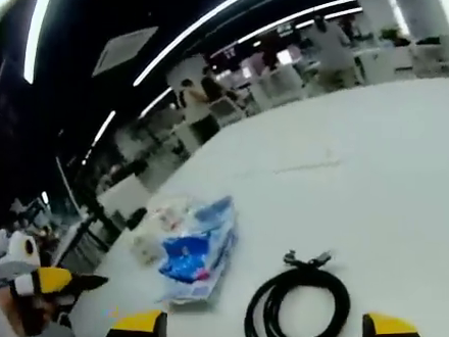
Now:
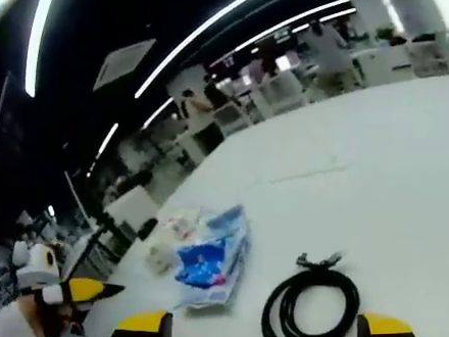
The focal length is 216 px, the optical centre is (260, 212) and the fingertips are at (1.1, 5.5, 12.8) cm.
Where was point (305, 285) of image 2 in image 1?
[292, 284]
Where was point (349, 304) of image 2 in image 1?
[338, 307]
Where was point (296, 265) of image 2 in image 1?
[283, 262]
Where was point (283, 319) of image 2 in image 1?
[267, 320]
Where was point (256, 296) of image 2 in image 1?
[241, 293]
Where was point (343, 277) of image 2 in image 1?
[332, 277]
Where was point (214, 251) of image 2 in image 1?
[199, 244]
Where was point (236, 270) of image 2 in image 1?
[221, 265]
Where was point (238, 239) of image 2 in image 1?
[224, 232]
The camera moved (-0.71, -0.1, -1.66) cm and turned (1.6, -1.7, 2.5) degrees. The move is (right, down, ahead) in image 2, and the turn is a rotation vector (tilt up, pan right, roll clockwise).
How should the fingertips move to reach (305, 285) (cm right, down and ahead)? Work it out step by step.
Same point in image 1: (292, 284)
Lens distortion: small
Corrected for the turn = (292, 284) rotated by (-1.6, 1.7, -2.5) degrees = (302, 290)
Shift in y = 290 − 285 = 5 px, too small to triangulate
Depth ≈ 24.5 cm
Right of the camera ≈ 5.4 cm
Down from the camera ≈ 8.7 cm
Offset = (right, down, depth) − fingertips = (5.4, 8.7, 24.5) − (1.1, 5.5, 12.8) = (4.3, 3.2, 11.7) cm
Between the fingers? no
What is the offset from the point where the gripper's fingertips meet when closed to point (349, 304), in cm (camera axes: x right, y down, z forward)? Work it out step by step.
Same point in image 1: (338, 307)
Lens distortion: too large to triangulate
Depth ≈ 18.6 cm
Right of the camera ≈ 8.7 cm
Down from the camera ≈ 9.0 cm
Offset = (right, down, depth) − fingertips = (8.7, 9.0, 18.6) − (1.1, 5.5, 12.8) = (7.6, 3.5, 5.8) cm
Between the fingers? no
